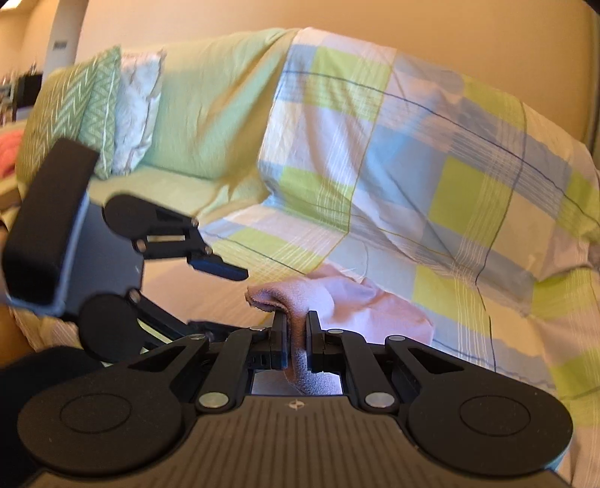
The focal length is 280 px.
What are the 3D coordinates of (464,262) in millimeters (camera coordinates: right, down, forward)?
(369, 16, 549)

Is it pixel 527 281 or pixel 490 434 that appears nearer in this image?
pixel 490 434

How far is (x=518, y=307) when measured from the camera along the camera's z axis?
48.9 centimetres

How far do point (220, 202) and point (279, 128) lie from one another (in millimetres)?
243

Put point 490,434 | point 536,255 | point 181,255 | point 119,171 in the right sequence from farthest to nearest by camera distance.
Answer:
point 119,171
point 536,255
point 181,255
point 490,434

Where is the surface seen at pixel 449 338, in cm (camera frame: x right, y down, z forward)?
(23.5, 13.0, 38.0)

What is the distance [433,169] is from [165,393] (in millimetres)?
583

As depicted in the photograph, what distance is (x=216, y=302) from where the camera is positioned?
348 millimetres

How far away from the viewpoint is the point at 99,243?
0.496ft

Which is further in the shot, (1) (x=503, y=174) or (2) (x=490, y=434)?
(1) (x=503, y=174)

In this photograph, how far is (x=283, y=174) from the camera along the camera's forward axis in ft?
1.991

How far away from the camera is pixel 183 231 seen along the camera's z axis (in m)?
0.216

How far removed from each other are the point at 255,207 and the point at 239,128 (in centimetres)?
21.8

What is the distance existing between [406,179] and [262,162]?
12.51 inches

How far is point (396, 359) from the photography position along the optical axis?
0.248 feet

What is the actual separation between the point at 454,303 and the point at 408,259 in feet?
0.475

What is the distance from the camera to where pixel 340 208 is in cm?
58.7

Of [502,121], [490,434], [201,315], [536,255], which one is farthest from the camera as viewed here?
[536,255]

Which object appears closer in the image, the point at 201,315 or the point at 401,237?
the point at 201,315

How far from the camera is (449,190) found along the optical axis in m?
0.509

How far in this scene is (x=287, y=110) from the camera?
557mm

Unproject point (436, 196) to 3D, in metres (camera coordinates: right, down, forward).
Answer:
(0.284, -0.121, 0.521)

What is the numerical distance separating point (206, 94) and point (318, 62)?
326mm
